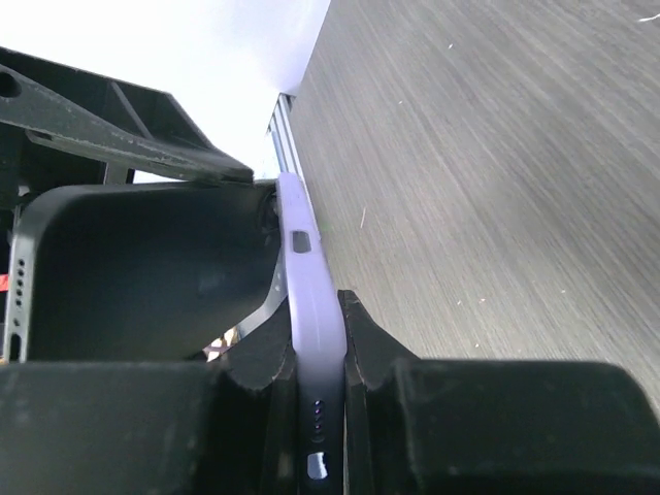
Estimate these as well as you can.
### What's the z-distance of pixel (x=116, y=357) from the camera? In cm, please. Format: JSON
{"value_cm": 12}

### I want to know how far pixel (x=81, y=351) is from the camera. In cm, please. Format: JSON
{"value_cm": 11}

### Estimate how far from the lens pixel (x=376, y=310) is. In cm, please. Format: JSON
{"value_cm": 41}

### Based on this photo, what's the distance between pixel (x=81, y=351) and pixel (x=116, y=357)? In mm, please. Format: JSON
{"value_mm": 13}

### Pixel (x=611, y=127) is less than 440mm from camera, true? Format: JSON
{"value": true}

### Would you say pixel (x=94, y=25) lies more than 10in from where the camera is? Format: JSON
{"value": true}

